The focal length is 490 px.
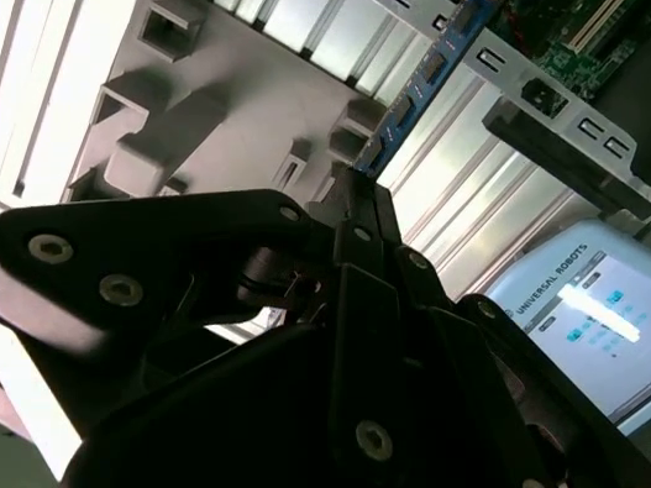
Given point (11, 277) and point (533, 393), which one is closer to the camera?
point (11, 277)

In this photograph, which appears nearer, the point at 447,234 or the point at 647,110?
the point at 647,110

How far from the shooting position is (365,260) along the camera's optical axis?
4.49 inches

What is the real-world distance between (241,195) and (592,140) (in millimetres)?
166

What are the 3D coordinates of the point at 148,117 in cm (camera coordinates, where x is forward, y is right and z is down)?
(35.6, -12.9, -9.2)

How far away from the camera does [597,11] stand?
30.4 cm

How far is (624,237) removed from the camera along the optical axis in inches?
15.03

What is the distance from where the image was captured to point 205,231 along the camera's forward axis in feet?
0.315

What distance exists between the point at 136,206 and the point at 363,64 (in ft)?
0.994

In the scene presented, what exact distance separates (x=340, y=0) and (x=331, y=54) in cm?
3.7

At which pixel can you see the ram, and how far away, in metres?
(426, 68), 0.160 metres

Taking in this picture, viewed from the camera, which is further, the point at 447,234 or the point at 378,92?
the point at 447,234

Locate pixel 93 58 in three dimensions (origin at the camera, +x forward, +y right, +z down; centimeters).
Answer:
(37.3, -17.9, -14.3)

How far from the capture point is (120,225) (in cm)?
8.7

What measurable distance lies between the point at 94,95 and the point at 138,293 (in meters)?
0.371

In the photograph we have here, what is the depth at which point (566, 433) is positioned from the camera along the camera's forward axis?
10.0 cm

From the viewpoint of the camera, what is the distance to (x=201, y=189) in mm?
417

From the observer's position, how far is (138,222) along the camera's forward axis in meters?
0.089
